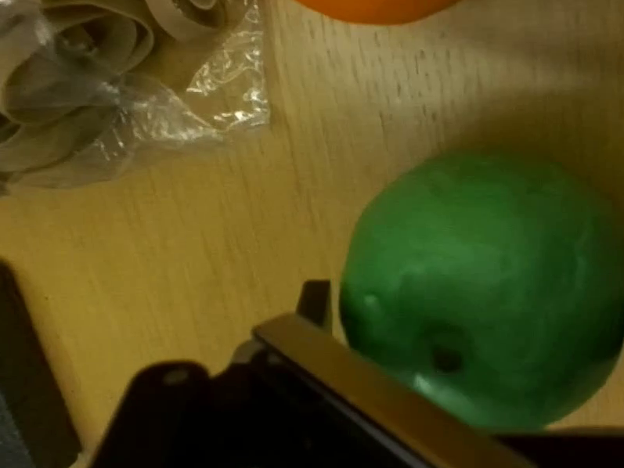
The range from the camera to the green apple toy at 485,272 is 5 inches.
The surface at 250,210 sits 9 inches from the camera.
Between the surface at 412,317 and the surface at 474,90, the one lying at greater depth is the surface at 474,90.
The depth of the surface at 105,290 exceeds that of the surface at 4,99 by 4 inches.
The camera is separated from the surface at 553,59 by 6 inches.
Along the camera's viewing axis, the surface at 588,283 is 5 inches out.
The straight-line distance between the surface at 105,290 and the green apple toy at 485,272 is 8 inches.
